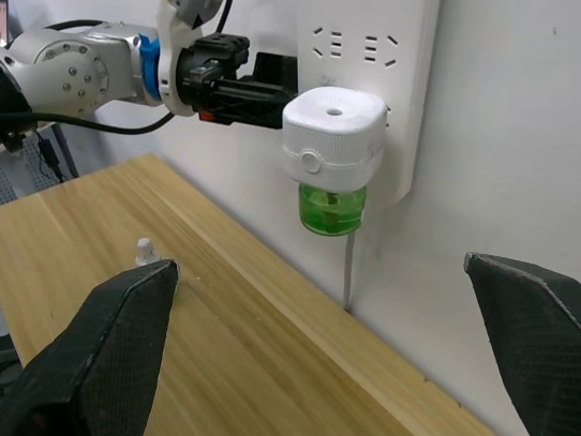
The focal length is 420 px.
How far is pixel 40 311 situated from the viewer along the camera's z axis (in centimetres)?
44.2

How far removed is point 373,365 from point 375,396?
0.031 metres

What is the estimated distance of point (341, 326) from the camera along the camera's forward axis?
42.5 centimetres

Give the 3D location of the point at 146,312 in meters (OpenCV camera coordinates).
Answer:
(-0.028, 0.019, 0.082)

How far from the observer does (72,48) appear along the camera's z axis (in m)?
0.293

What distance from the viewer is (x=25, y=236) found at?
55.3cm

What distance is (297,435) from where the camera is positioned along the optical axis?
338 mm

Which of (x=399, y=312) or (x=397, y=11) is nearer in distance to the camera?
(x=397, y=11)

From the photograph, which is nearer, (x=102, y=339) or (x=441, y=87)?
(x=102, y=339)

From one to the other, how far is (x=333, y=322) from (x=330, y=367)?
52 millimetres

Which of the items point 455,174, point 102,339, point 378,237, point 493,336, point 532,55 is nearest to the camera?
point 102,339

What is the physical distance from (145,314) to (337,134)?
176mm

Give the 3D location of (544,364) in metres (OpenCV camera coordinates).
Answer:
(0.044, 0.026, 0.072)

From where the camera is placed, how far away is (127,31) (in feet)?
1.060

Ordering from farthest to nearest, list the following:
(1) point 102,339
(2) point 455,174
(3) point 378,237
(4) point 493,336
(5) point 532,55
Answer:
(3) point 378,237, (2) point 455,174, (5) point 532,55, (4) point 493,336, (1) point 102,339

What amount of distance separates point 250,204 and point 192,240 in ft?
0.298

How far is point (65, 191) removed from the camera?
2.125 ft

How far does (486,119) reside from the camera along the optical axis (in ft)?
0.830

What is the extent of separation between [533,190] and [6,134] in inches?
13.45

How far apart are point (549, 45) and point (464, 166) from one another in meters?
0.085

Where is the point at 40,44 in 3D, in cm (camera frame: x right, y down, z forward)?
(-17.3, -12.0, 28.6)

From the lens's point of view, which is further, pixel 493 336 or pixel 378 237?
pixel 378 237

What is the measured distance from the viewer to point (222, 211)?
58.9 cm
